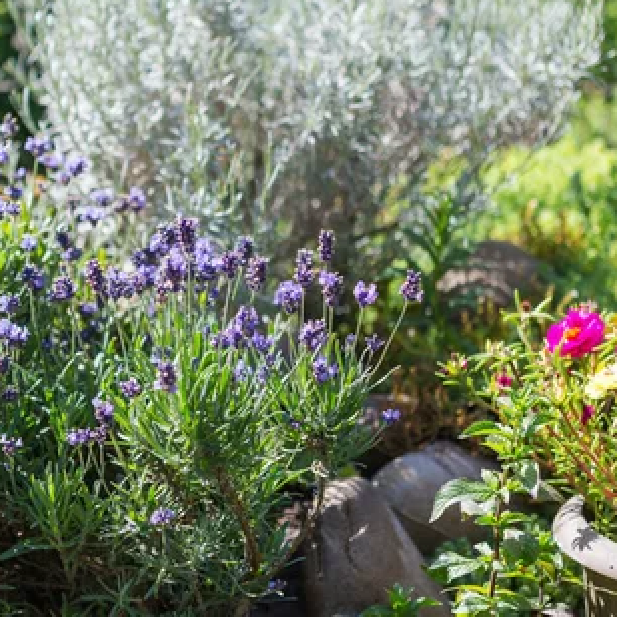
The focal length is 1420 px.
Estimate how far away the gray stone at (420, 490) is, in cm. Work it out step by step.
Edge pixels: (418, 447), (480, 537)
Physical size ≈ 26.1 cm
Apparent size = sqrt((480 - 418)^2 + (537 - 447)^2) = 109 px
Distance = focal length * physical size / apparent size = 1420 * 26.1 / 109 = 340.0 cm
